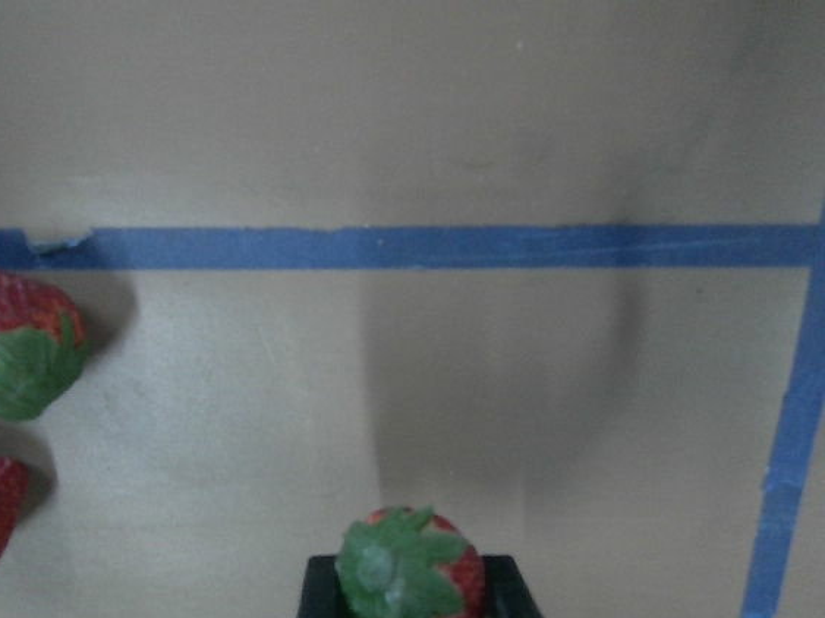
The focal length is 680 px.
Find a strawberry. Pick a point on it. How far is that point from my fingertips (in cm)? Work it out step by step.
Where the fingertips would meet: pixel (409, 598), depth: about 16.0 cm
Strawberry: pixel (412, 579), depth: about 12.5 cm
Forward = object depth - fingertip depth = 12.5 - 16.0 = -3.5 cm
Right of the fingertips: about -0.2 cm
Down from the fingertips: about -1.6 cm
Total distance = sqrt(forward^2 + right^2 + down^2) = sqrt((-3.5)^2 + (-0.2)^2 + (-1.6)^2) = 3.9 cm
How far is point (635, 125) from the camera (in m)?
0.149
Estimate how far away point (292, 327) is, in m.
0.165
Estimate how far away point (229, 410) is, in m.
0.171
